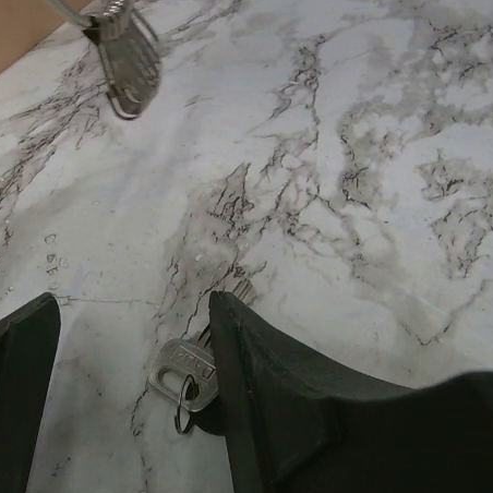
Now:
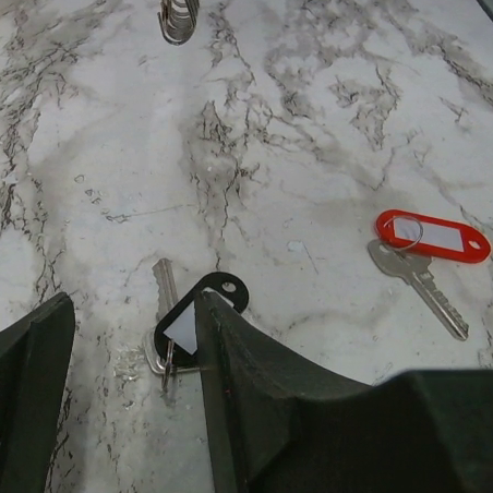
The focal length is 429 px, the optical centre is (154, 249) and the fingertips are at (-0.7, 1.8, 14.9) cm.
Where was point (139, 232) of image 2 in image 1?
[74, 325]
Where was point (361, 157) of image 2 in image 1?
[424, 285]
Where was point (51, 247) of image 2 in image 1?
out of view
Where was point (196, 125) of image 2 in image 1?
[212, 194]
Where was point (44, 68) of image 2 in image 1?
[86, 99]
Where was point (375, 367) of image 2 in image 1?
out of view
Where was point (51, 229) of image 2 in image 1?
out of view
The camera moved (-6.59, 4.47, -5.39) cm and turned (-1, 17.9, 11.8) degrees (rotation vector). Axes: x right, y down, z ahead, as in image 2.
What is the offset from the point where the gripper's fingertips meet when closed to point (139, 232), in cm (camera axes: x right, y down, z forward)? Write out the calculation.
Match in image 1: (74, 325)
Lens distortion: small
Without the rotation = (74, 325) rotated by (1, -17.9, -11.8) degrees = (-57, 356)
Parallax in x = -57 - 139 = -196 px
Pixels from centre = -57 - 154 = -211 px
Depth = (focal length · move right - pixels from centre · move ahead) / parallax = (429 · (-6.59) - (-211) · (-5.39)) / (-196) = (-2827.11 - 1137.29) / (-196) = -3964.4 / (-196) = 20.2 cm
Right of the camera = (x - centre x) · depth / focal length = (139 - 154) · 20.2 / 429 = -0.7 cm
Down from the camera = (y - centre y) · depth / focal length = (232 - 249) · 20.2 / 429 = -0.8 cm
From the fingertips = (right, down, depth) - fingertips = (-0.7, -0.8, 20.2) - (-0.7, 1.8, 14.9) = (0.0, -2.6, 5.3) cm
Between the fingers? no
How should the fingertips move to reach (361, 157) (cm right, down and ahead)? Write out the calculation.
Match in image 1: (424, 285)
Lens distortion: small
Without the rotation = (424, 285) rotated by (1, -17.9, -11.8) degrees = (265, 237)
Parallax in x = 265 - 361 = -96 px
Pixels from centre = 265 - 154 = 111 px
Depth = (focal length · move right - pixels from centre · move ahead) / parallax = (429 · (-6.59) - 111 · (-5.39)) / (-96) = (-2827.11 - (-598.29)) / (-96) = -2228.82 / (-96) = 23.2 cm
Right of the camera = (x - centre x) · depth / focal length = (361 - 154) · 23.2 / 429 = 11.2 cm
Down from the camera = (y - centre y) · depth / focal length = (157 - 249) · 23.2 / 429 = -5.0 cm
From the fingertips = (right, down, depth) - fingertips = (11.2, -5.0, 23.2) - (-0.7, 1.8, 14.9) = (11.9, -6.8, 8.3) cm
Between the fingers? no
